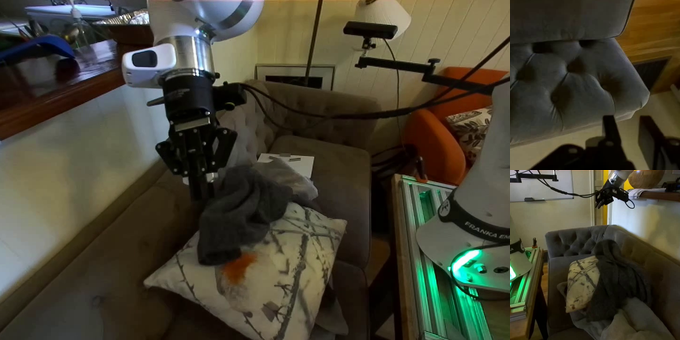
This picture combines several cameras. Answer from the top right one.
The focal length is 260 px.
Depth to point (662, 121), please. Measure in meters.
2.258 metres.
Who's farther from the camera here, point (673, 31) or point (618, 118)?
Point (673, 31).
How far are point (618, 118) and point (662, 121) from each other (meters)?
1.545 metres.
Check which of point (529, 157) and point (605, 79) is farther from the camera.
Point (529, 157).
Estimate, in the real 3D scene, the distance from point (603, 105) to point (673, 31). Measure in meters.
1.216 metres.
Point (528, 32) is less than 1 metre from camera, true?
Yes.
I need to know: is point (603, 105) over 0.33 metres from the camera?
Yes.
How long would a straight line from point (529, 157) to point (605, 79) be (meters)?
1.202 metres.
